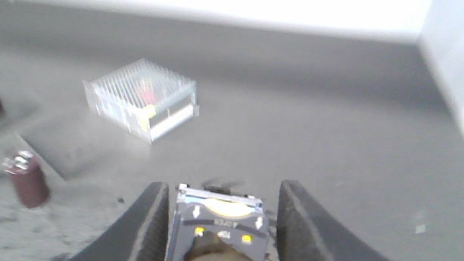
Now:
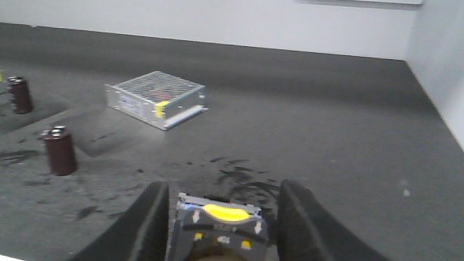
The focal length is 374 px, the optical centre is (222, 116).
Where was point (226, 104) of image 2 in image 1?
[220, 106]
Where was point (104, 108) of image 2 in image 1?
[83, 109]
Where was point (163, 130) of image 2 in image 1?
[149, 143]
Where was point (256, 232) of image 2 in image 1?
moved
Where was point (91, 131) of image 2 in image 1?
[68, 143]
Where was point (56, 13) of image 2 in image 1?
out of view
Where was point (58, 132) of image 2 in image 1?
[25, 163]
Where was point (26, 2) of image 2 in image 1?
out of view
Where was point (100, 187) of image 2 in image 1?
[74, 224]
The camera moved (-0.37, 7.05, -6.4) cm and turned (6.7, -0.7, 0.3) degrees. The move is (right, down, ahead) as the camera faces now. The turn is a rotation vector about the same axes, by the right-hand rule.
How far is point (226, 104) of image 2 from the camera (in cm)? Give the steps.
In image 1: (220, 106)
Lens distortion: small
Corrected for the turn = (220, 106) rotated by (-6.7, 0.7, -0.3) degrees = (225, 150)
Shift in y = 150 − 104 = 46 px
Pixels from centre = 150 − 116 = 34 px
Depth = (focal length × move down − pixels from centre × move ahead) / shift = (374 × 7.05 − 34 × (-6.4)) / 46 = (2636.7 − (-217.6)) / 46 = 2854.3 / 46 = 62.1 cm
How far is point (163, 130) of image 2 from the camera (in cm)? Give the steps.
In image 1: (149, 143)
Lens distortion: small
Corrected for the turn = (149, 143) rotated by (-6.7, 0.7, -0.3) degrees = (153, 188)
Shift in y = 188 − 130 = 58 px
Pixels from centre = 188 − 116 = 72 px
Depth = (focal length × move down − pixels from centre × move ahead) / shift = (374 × 7.05 − 72 × (-6.4)) / 58 = (2636.7 − (-460.8)) / 58 = 3097.5 / 58 = 53.4 cm
